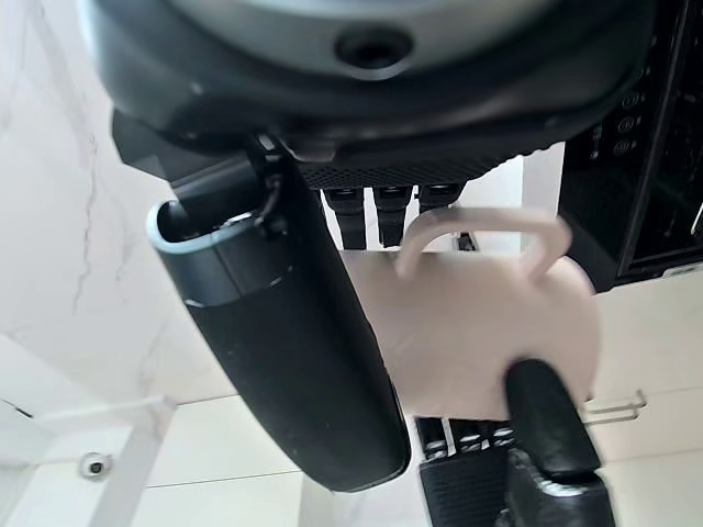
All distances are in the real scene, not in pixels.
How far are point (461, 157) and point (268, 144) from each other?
0.04 meters

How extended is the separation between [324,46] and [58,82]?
91.5 cm

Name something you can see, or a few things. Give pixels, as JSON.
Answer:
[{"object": "mug", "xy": [461, 328]}]

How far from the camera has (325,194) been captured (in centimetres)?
12.4

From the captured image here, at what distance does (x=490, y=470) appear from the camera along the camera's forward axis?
0.18 metres

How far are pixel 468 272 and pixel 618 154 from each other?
356mm

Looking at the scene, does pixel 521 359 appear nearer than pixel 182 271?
No

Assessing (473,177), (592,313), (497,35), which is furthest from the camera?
(592,313)

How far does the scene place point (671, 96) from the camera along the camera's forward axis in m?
0.32

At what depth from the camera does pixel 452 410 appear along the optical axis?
0.15 m

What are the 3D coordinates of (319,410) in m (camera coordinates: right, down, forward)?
(-0.007, 0.030, 0.075)

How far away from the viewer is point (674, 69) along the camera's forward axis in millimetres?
308

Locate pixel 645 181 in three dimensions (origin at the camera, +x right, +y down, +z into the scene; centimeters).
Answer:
(34.2, -11.0, 38.6)

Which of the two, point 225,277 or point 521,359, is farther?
point 521,359

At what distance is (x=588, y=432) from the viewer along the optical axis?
119 mm

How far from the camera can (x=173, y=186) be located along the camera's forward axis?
0.195 ft

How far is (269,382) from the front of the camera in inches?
2.72

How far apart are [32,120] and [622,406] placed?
1400mm
